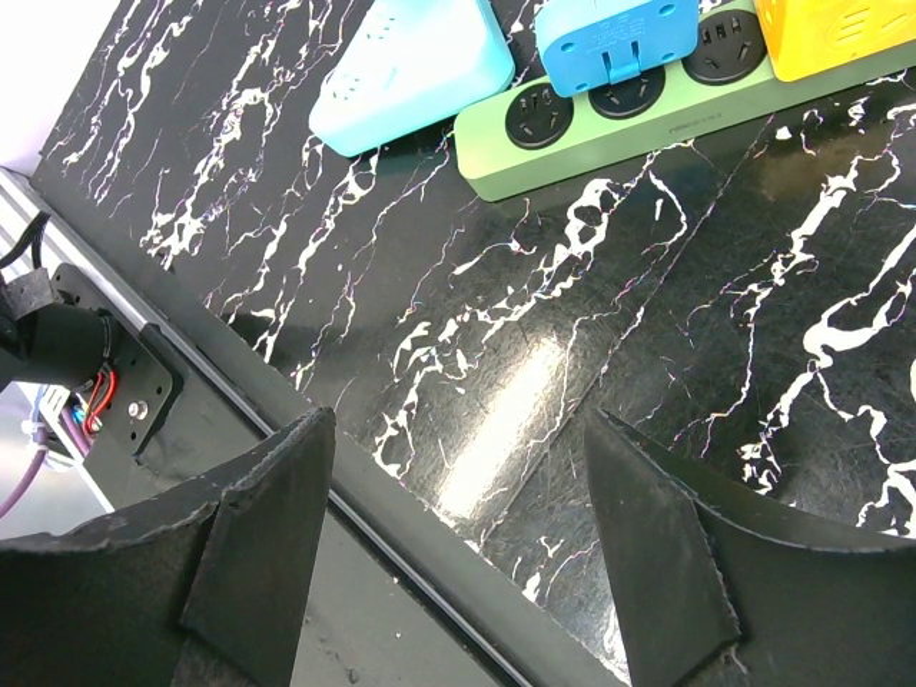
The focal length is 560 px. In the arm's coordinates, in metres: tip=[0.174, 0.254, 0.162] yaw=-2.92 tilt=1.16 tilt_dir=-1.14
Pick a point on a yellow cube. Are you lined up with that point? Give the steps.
Yellow cube: pixel (812, 36)
Spot straight below the gripper: (591, 452)
Offset right in the picture ≈ 0.111 m
Offset up in the picture ≈ 0.149 m
Picture right, in the arm's axes = (cos(yaw), sin(yaw)) = (cos(-2.92), sin(-2.92)) = (-0.976, -0.220)
Picture up, in the arm's axes = (-sin(yaw), cos(yaw)) = (0.220, -0.976)
Move = offset right · picture right + offset up · picture up = 0.111 · (-0.976, -0.220) + 0.149 · (0.220, -0.976) = (-0.076, -0.170) m
Goal = tip + move = (0.174, 0.254) + (-0.076, -0.170) = (0.098, 0.084) m
Length of the move = √((-0.076)² + (-0.170)²) = 0.186 m
Lined up (within 0.02 m)? 0.186 ≥ 0.02, so no
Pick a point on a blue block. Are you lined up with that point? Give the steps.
Blue block: pixel (596, 43)
Spot straight below the gripper: (591, 452)
Offset right in the picture ≈ 0.033 m
Offset up in the picture ≈ 0.162 m
Picture right, in the arm's axes = (cos(yaw), sin(yaw)) = (cos(-2.92), sin(-2.92)) = (-0.976, -0.220)
Picture up, in the arm's axes = (-sin(yaw), cos(yaw)) = (0.220, -0.976)
Move = offset right · picture right + offset up · picture up = 0.033 · (-0.976, -0.220) + 0.162 · (0.220, -0.976) = (0.003, -0.165) m
Goal = tip + move = (0.174, 0.254) + (0.003, -0.165) = (0.177, 0.089) m
Length of the move = √(0.003² + (-0.165)²) = 0.165 m
Lined up (within 0.02 m)? 0.165 ≥ 0.02, so no
